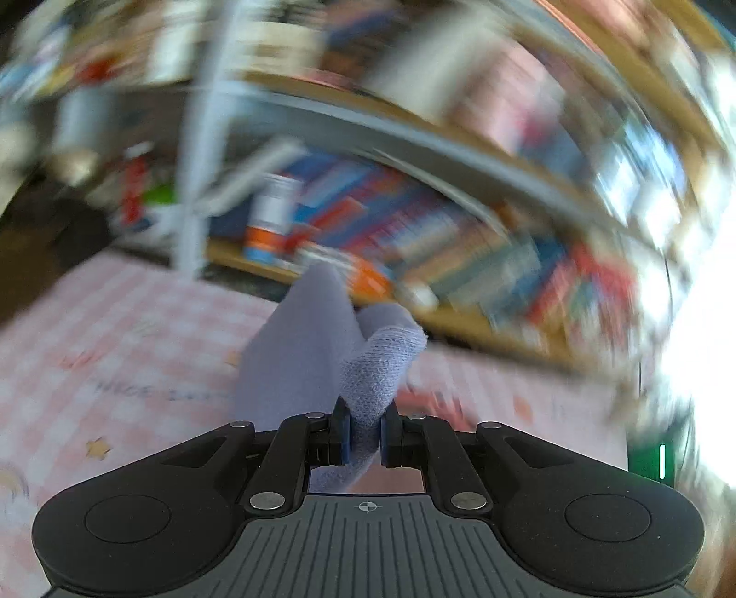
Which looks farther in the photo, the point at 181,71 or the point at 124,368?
the point at 181,71

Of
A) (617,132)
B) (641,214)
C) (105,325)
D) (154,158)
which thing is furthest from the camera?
(154,158)

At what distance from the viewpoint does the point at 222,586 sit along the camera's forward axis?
3.6cm

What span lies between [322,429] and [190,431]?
0.240m

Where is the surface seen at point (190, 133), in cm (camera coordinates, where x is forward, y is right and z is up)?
(39.1, -25.6, 26.3)

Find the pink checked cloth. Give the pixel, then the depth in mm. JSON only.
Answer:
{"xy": [115, 350], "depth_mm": 317}

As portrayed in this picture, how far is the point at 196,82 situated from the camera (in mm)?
399

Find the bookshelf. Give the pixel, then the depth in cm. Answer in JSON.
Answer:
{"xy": [414, 239], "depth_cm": 56.2}

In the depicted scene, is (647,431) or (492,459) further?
(647,431)

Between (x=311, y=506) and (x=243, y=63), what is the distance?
1.722ft

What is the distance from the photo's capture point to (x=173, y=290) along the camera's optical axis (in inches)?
17.95

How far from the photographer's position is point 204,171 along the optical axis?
1.401ft

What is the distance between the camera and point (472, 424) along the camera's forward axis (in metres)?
0.406

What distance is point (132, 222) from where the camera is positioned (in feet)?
1.565

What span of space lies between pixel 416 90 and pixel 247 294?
0.414 meters

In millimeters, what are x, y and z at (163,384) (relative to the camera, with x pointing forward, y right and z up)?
(308, -215, -70)

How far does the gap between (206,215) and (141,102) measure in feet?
1.774

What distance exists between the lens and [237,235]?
556 mm

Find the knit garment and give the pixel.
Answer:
(295, 368)

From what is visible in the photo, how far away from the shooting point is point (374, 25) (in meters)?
0.385
